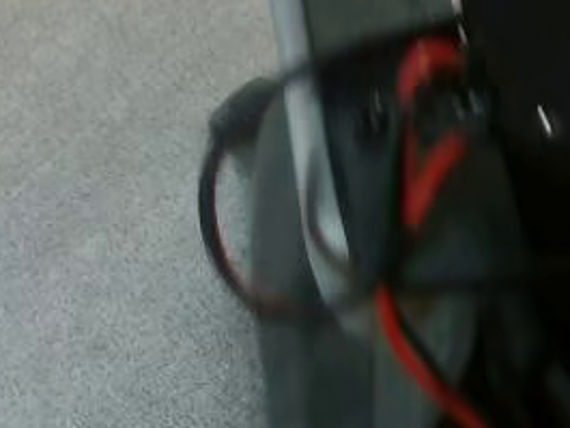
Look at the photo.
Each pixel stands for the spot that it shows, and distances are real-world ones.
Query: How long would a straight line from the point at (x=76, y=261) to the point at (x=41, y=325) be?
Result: 2.9 centimeters
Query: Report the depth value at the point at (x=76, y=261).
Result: 50.0 centimeters
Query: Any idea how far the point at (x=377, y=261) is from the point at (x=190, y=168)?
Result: 32.6 centimeters
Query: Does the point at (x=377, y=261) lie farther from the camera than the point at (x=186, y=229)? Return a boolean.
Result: false
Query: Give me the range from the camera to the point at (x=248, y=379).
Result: 45.8 centimeters
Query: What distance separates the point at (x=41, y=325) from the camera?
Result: 48.6 centimeters
